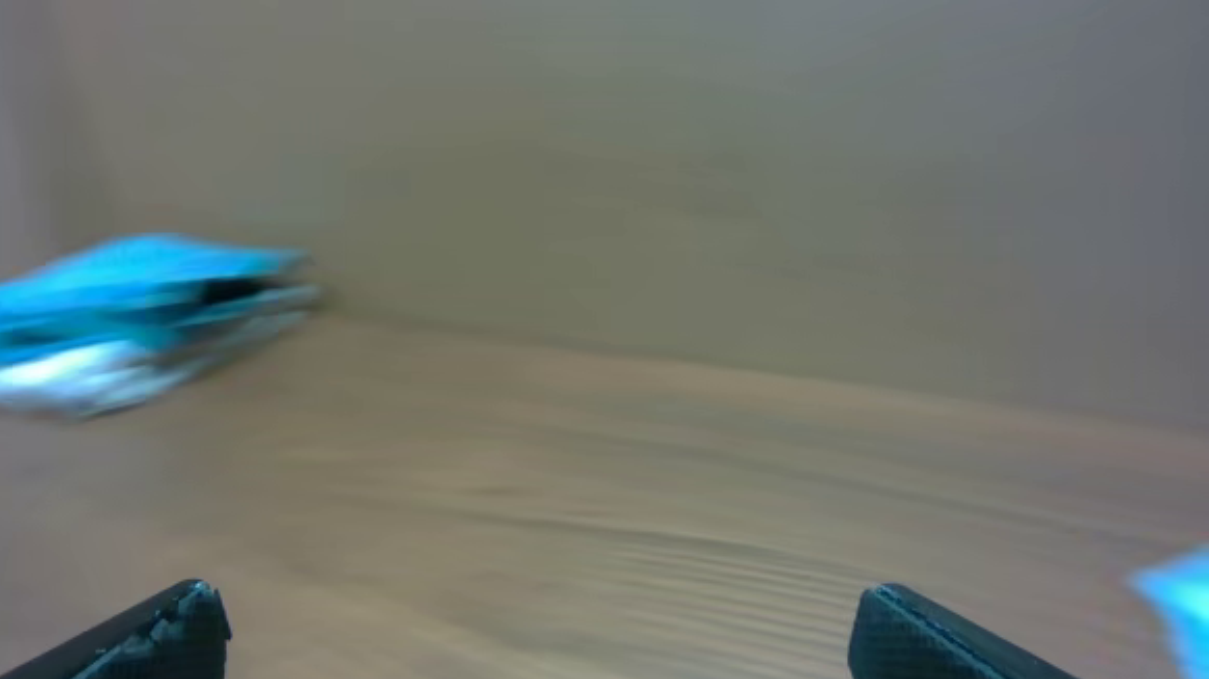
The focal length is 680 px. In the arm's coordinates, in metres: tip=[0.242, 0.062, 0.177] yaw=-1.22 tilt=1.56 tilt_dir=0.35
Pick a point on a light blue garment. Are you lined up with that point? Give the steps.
Light blue garment: pixel (1174, 584)
Where the gripper would land if it went straight down: below the image
Gap right in the image: about 0.333 m
Gap up in the image: about 0.205 m
Image right, in the arm's axes = (cos(yaw), sin(yaw)) = (cos(-1.22), sin(-1.22)) = (0.344, -0.939)
Image up, in the arm's axes = (-sin(yaw), cos(yaw)) = (0.939, 0.344)
Move = gap right * image right + gap up * image up = 0.333 * (0.344, -0.939) + 0.205 * (0.939, 0.344) = (0.307, -0.242) m
Target = tip + move = (0.242, 0.062) + (0.307, -0.242) = (0.549, -0.180) m
Length of the move = sqrt(0.307^2 + (-0.242)^2) = 0.391 m
Lined up (within 0.02 m)? 0.391 >= 0.02, so no
